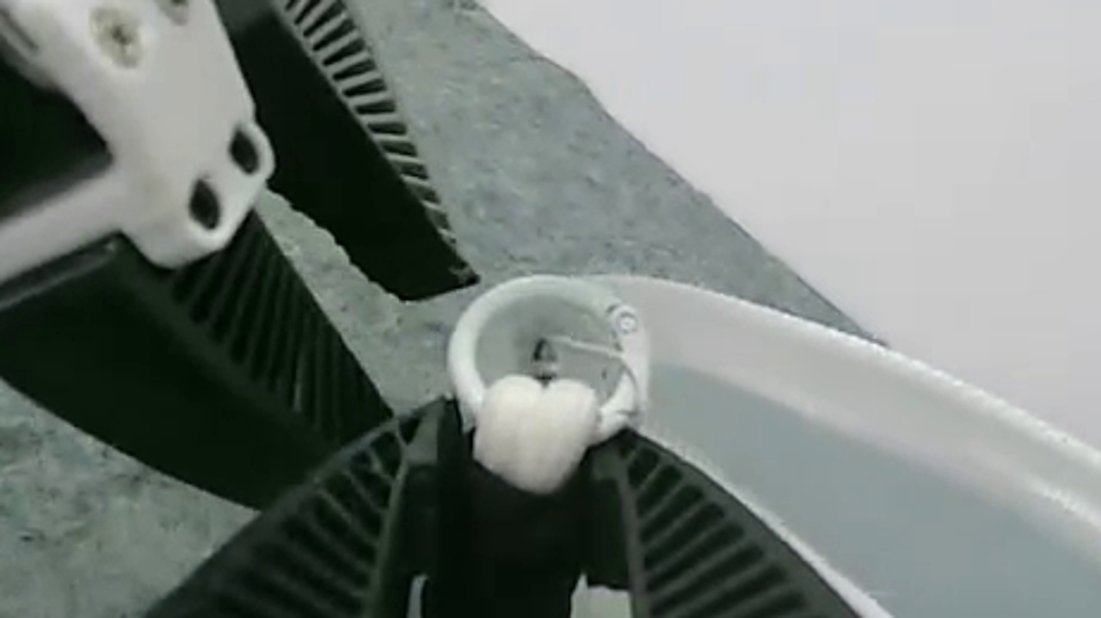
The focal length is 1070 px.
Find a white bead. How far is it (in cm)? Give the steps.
Location: (526, 435)
Opposite edges: (495, 471), (577, 380)
Size in the image = √((577 - 495)² + (471 - 380)²) = 122 px
True size ≈ 1.4 cm
Distance = focal length × true size / size in the image = 1070 × 1.4 / 122 = 12.3 cm
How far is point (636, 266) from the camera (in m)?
0.49
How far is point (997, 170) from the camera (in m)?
0.51
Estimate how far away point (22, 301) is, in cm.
10.1
